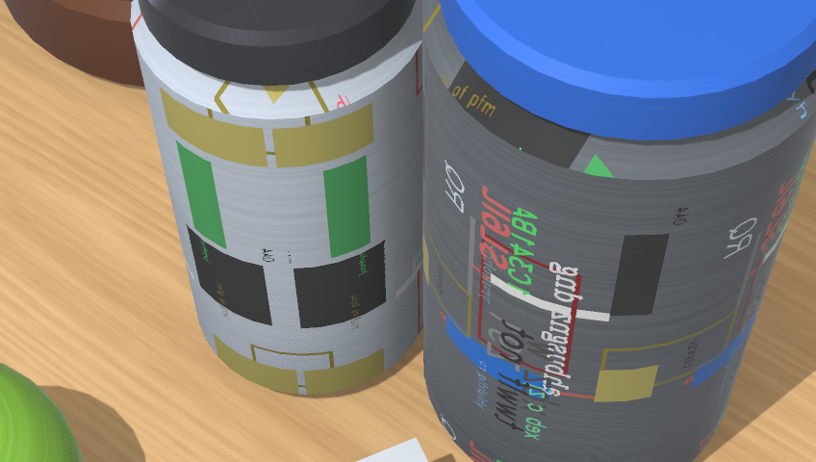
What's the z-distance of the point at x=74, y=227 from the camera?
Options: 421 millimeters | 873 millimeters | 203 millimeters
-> 421 millimeters
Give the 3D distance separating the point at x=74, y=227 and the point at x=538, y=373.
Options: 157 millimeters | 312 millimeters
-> 157 millimeters
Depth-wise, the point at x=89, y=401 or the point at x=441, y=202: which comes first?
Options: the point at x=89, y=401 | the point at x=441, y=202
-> the point at x=441, y=202
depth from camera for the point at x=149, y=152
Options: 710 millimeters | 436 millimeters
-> 436 millimeters
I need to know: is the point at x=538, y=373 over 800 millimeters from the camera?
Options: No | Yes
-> No
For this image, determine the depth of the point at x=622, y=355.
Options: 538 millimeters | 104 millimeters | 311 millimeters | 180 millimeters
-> 311 millimeters
